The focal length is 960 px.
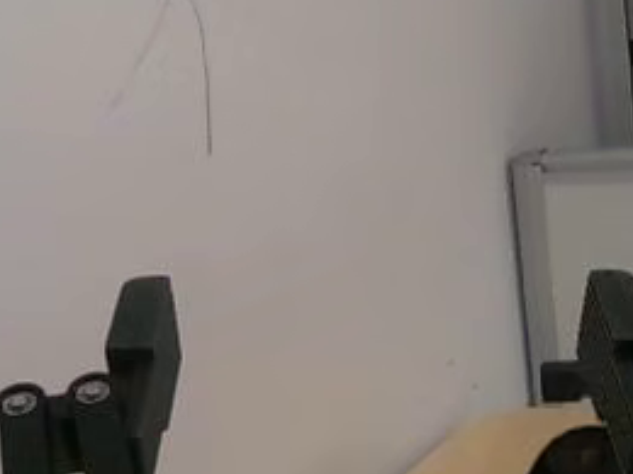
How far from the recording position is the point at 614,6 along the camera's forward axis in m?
1.109

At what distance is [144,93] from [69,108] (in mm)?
57

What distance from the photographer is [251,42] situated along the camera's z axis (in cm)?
64.9

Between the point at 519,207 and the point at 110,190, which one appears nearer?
the point at 110,190

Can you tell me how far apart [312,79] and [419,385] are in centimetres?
28.9

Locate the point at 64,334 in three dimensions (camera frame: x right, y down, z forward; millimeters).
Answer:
(-136, 52, 528)

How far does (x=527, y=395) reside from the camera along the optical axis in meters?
1.005

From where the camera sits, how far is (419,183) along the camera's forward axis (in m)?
0.824

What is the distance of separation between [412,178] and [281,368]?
22.5 cm

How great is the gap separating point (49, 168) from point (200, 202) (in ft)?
0.386

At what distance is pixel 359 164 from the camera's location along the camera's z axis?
0.753 metres

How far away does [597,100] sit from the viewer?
114.6cm

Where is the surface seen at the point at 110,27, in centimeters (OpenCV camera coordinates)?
(-11.6, -11.9, 55.0)

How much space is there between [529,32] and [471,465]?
1.647 feet

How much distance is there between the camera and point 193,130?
1.986ft

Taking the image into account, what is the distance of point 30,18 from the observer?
50.6 cm

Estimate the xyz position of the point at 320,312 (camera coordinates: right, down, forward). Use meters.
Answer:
(0.003, 0.055, 0.714)

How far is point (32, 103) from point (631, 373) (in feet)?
1.366

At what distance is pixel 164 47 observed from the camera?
0.584 m
